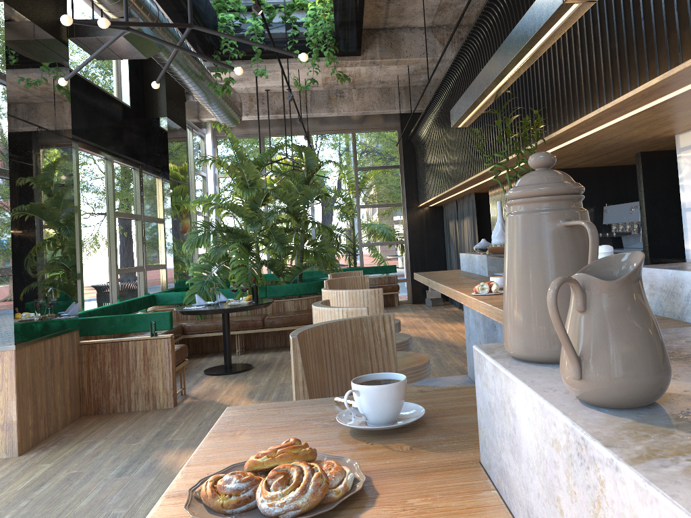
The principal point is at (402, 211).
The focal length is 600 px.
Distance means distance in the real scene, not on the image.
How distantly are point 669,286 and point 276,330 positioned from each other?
6.53m

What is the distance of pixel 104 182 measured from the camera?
23.5 ft

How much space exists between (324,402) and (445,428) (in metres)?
0.29

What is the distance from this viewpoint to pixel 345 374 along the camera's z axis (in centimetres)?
176

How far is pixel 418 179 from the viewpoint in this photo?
12.7 m

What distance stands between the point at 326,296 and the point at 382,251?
975 centimetres

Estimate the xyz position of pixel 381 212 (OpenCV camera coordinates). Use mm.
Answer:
(-450, 36, 12820)

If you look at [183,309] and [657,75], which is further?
[183,309]

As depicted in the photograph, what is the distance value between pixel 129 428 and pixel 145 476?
121 cm

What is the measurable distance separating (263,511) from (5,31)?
492 centimetres

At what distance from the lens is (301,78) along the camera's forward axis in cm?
1105

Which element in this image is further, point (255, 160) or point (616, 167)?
point (255, 160)

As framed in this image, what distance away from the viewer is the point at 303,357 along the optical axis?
157cm

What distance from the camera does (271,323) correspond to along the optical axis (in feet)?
25.4

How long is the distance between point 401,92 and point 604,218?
21.4 ft

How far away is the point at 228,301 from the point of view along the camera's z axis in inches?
276

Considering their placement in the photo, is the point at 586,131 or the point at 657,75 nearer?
the point at 657,75

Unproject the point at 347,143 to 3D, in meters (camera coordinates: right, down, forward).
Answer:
(-1.19, -1.45, 12.83)

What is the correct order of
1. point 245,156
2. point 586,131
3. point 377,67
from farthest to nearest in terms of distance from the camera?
1. point 377,67
2. point 245,156
3. point 586,131

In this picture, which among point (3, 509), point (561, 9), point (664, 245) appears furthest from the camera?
point (664, 245)

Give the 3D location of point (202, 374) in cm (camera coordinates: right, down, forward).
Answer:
(-223, 182, 667)

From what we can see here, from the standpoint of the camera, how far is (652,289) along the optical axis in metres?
1.95

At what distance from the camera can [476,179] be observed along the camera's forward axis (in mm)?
7318
